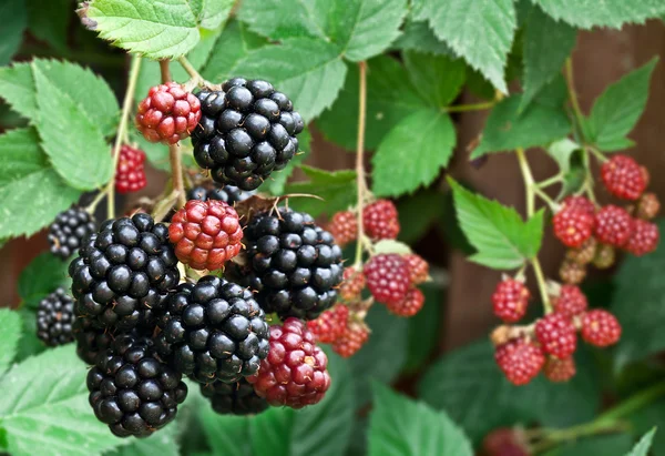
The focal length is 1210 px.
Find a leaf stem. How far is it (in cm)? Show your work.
Location: (360, 161)
Edges: (358, 267), (362, 61)
Span in the image = √((362 − 358)² + (267 − 61)²) = 206 px
True span ≈ 5.4 cm
Distance = focal length × true span ÷ span in the image = 1210 × 5.4 ÷ 206 = 31.7 cm
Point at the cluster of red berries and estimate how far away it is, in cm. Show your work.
Location: (546, 332)
Edges: (492, 338), (620, 325)
Span in the image = √((620 − 492)² + (338 − 325)²) = 129 px
True span ≈ 3.4 cm
Distance = focal length × true span ÷ span in the image = 1210 × 3.4 ÷ 129 = 31.9 cm
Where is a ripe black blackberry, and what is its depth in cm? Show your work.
Location: (124, 273)
Edges: (93, 323), (156, 223)
Span in the image = √((156 − 93)² + (323 − 223)²) = 118 px
True span ≈ 2.3 cm
Distance = focal length × true span ÷ span in the image = 1210 × 2.3 ÷ 118 = 23.6 cm
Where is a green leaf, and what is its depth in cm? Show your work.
Location: (504, 398)
Edges: (420, 385), (597, 403)
Span in the image = √((597 − 420)² + (403 − 385)²) = 178 px
True span ≈ 6.1 cm
Distance = focal length × true span ÷ span in the image = 1210 × 6.1 ÷ 178 = 41.5 cm
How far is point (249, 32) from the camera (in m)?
0.31
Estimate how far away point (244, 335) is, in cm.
23.5
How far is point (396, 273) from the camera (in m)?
0.30
